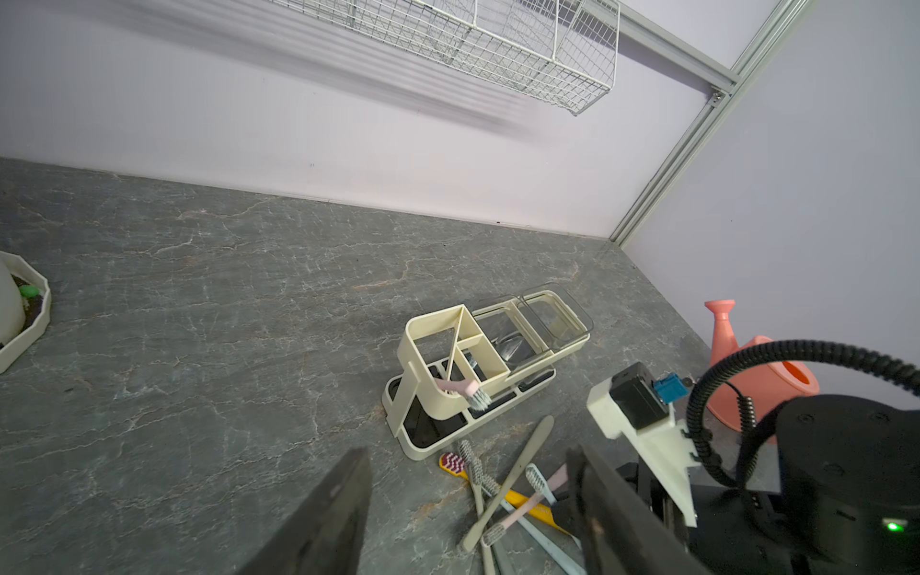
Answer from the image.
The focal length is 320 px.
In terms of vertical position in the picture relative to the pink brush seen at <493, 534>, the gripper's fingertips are further up.
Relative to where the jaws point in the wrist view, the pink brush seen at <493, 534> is 23.6 centimeters down.
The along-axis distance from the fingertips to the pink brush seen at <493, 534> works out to 10.4 centimeters.
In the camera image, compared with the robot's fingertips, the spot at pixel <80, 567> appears lower.
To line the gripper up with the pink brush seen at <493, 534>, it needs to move 2.7 centimeters to the right.
